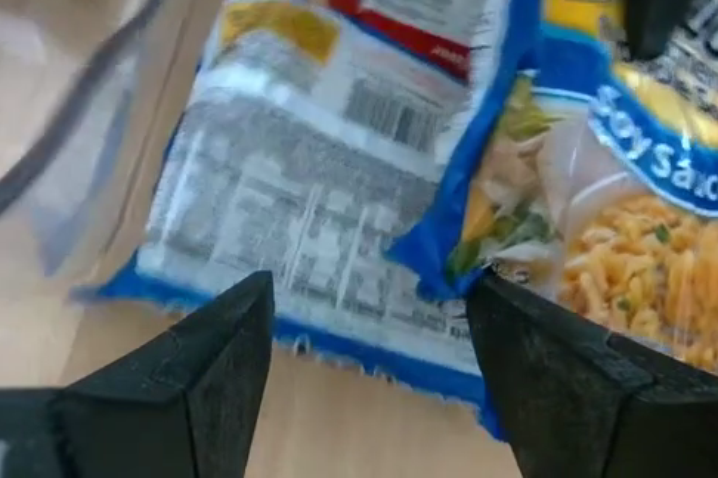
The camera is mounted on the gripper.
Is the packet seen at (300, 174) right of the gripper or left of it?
left

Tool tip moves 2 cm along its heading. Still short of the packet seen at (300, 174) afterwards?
yep

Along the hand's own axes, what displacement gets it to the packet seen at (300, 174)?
left: 1.9 cm; up: 2.1 cm; forward: 3.3 cm

